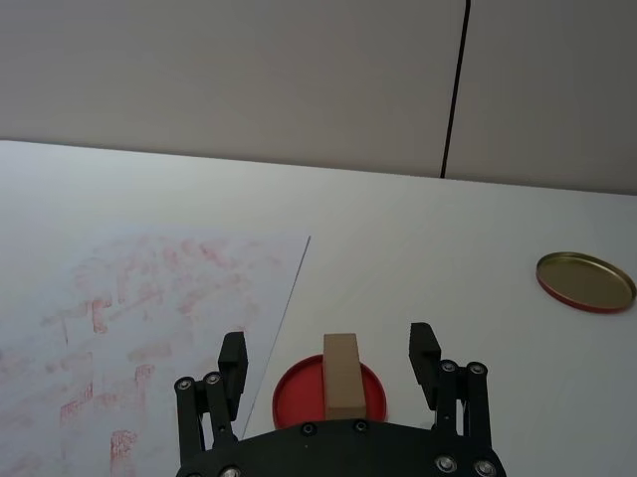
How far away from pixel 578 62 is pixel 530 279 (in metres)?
0.20

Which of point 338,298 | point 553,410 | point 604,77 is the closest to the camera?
point 553,410

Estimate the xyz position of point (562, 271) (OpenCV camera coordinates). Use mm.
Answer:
(193, 26, 305)

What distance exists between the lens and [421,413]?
0.734 ft

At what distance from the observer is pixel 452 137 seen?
0.42 meters

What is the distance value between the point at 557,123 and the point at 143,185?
0.45 m

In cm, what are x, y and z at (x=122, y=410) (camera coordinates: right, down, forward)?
(-11.3, 10.1, 22.7)

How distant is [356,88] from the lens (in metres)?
0.42

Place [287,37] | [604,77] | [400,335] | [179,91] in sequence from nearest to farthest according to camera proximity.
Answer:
[400,335]
[604,77]
[287,37]
[179,91]

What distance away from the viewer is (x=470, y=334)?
267 millimetres

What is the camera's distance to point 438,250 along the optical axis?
338 millimetres

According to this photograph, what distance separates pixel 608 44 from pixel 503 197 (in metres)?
0.15

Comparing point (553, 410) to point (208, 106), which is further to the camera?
point (208, 106)

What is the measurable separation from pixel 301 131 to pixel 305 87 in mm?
51

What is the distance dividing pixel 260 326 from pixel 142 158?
0.36 metres

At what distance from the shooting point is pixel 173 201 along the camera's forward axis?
0.42m

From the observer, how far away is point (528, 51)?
0.35 m

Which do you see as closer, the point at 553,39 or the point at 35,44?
the point at 553,39

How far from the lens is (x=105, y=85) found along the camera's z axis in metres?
0.50

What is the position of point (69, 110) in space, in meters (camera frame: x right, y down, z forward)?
(-0.344, -0.179, 0.541)

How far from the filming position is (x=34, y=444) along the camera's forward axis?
0.21 metres

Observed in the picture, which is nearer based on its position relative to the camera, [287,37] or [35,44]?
[287,37]

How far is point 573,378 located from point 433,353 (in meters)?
0.14
